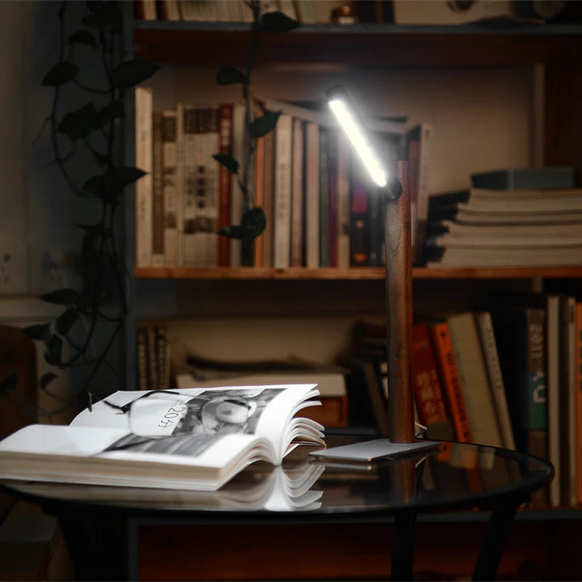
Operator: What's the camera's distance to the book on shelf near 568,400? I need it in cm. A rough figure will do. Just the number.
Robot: 181
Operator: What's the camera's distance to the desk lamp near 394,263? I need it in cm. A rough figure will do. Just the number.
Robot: 133
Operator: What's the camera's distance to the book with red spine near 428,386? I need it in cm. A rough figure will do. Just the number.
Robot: 180
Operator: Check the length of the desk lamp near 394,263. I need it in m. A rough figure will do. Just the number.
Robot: 0.38
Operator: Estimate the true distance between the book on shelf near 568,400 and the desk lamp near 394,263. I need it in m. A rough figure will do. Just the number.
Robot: 0.58
